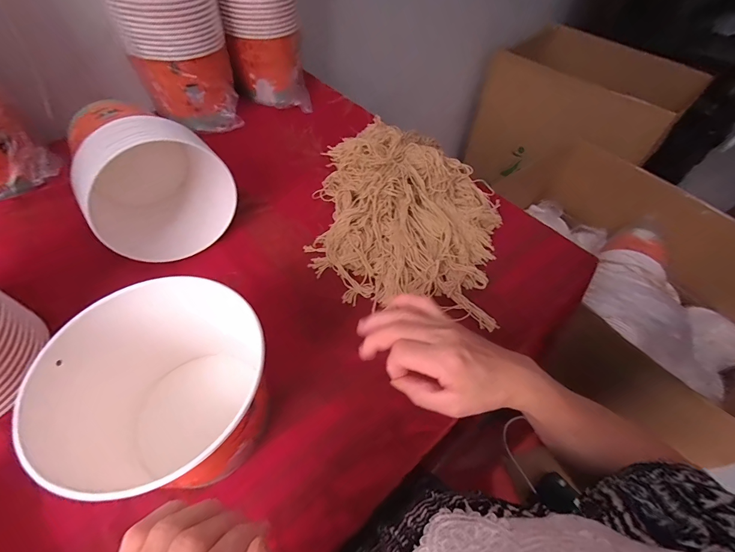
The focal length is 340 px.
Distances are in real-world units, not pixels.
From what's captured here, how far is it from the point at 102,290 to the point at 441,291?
434 mm

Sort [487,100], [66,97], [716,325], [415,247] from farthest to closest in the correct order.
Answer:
[487,100]
[716,325]
[66,97]
[415,247]

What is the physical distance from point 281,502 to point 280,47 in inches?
28.62

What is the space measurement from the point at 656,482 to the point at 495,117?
144.4 cm

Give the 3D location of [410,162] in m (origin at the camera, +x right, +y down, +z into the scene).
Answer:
(0.066, -0.173, 0.523)

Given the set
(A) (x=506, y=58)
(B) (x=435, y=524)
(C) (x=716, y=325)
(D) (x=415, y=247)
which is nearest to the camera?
(B) (x=435, y=524)

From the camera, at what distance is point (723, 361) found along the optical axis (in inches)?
32.50

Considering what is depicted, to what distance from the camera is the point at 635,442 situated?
322 millimetres

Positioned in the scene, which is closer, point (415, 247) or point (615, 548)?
point (615, 548)

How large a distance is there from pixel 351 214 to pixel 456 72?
53.31 inches

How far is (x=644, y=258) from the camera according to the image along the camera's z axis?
0.800 m

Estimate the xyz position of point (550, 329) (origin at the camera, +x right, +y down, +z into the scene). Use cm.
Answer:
(34.1, 10.0, 63.6)

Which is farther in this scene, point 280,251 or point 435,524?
point 280,251

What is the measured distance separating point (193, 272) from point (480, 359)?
1.217ft

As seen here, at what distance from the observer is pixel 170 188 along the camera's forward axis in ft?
1.703

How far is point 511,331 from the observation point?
0.654 metres

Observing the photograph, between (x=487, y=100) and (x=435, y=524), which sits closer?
(x=435, y=524)

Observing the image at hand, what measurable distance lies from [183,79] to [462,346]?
0.643 m

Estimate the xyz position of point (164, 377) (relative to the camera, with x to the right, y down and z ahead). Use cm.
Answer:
(-20.6, 10.3, 34.7)

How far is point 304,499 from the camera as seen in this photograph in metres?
0.318

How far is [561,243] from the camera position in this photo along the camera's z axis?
54.3 centimetres

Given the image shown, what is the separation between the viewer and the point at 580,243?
1022 millimetres

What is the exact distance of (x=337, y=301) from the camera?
1.469 ft
